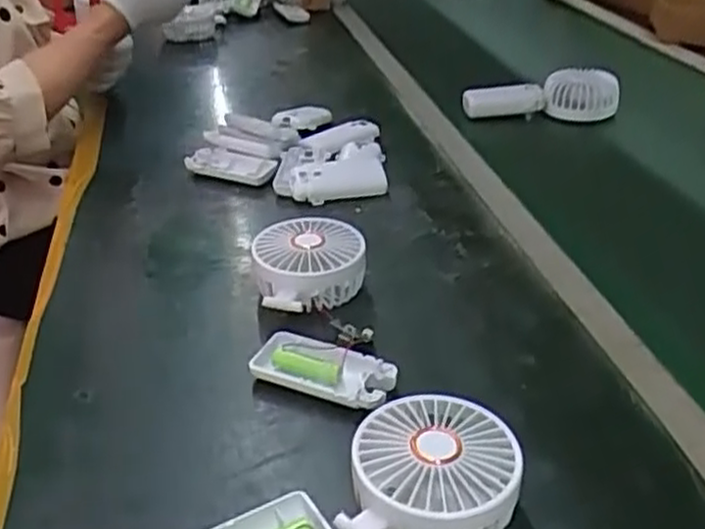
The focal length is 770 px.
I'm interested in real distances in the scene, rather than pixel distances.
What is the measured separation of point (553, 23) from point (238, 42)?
611 millimetres

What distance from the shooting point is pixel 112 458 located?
468mm

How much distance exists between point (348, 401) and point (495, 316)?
14.6 cm

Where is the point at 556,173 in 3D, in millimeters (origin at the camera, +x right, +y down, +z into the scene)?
(253, -113, 967)

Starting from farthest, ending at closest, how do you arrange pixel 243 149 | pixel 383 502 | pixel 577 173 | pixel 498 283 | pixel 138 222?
pixel 577 173 > pixel 243 149 > pixel 138 222 > pixel 498 283 > pixel 383 502

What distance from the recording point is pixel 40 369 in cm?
52.5

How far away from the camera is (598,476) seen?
448 millimetres

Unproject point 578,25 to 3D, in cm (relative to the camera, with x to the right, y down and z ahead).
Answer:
(42.0, -44.5, 145.6)

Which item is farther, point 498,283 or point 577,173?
point 577,173

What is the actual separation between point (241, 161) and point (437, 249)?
25.4 cm

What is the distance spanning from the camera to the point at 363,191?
763 millimetres

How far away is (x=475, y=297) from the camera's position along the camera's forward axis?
23.84 inches

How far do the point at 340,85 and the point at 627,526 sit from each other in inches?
32.87

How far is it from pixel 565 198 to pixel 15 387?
71.3 centimetres

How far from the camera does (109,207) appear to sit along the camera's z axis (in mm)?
739

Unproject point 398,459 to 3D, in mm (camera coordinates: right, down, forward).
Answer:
(24, 103, 405)

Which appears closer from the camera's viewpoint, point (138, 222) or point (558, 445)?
point (558, 445)

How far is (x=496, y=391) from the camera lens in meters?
0.51

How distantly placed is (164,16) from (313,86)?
9.75 inches

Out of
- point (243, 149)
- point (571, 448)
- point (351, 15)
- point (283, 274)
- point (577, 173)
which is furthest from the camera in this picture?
point (351, 15)

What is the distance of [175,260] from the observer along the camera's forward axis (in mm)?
649

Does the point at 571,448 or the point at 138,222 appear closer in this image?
the point at 571,448

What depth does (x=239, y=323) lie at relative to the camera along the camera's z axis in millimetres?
584
